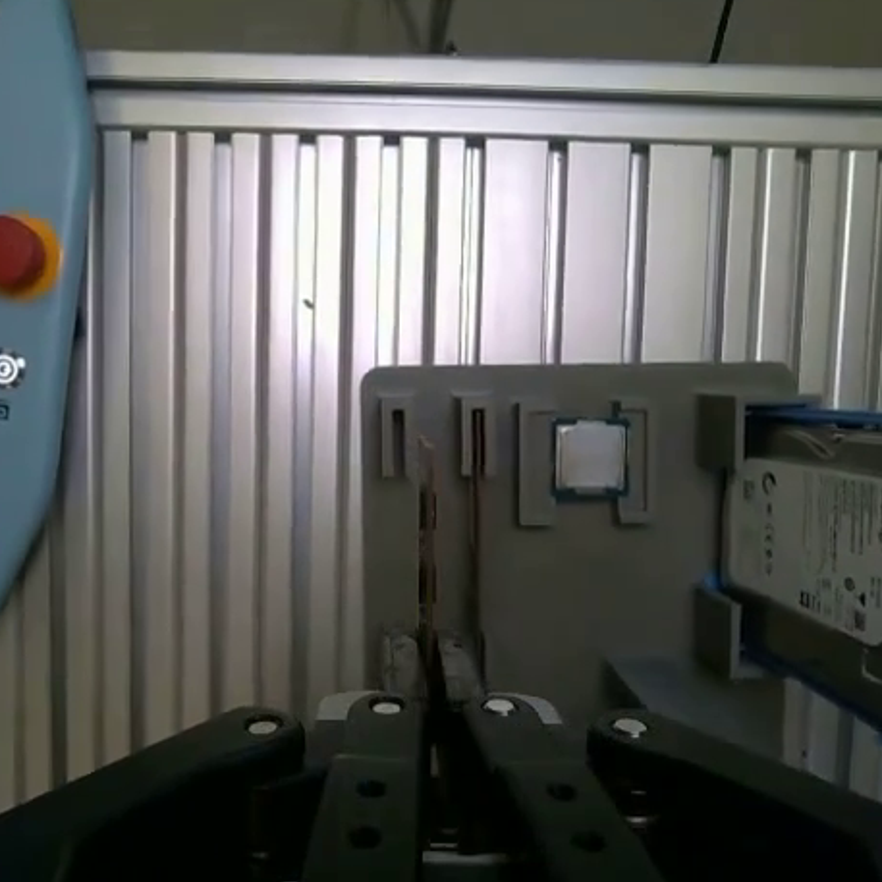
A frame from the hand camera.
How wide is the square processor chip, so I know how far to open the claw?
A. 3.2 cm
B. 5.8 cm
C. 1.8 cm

A

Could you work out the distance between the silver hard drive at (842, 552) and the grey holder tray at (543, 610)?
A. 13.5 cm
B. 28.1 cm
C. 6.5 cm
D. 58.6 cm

A

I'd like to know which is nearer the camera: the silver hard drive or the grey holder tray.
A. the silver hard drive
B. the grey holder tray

A

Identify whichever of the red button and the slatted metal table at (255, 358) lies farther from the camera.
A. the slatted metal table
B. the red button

A

